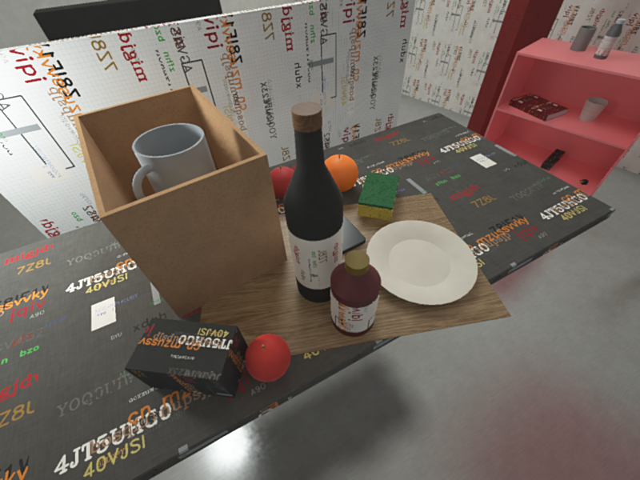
> Which is farther from the spot the photo was taken from, the bottle seen at (313,208) or the plate seen at (422,262)?
The plate.
> distance from camera to the surface at (137,54)?
649 mm.
> Does the surface at (161,86) fall at a range of less than 880 mm from the camera? Write 1 for yes and 0 for no.
1
> Check if the sponge seen at (378,196) is closer to camera than the box seen at (190,357). Write 1 for yes and 0 for no.
0
> Distance between the bottle seen at (313,208) and the surface at (408,198) please
370 mm.
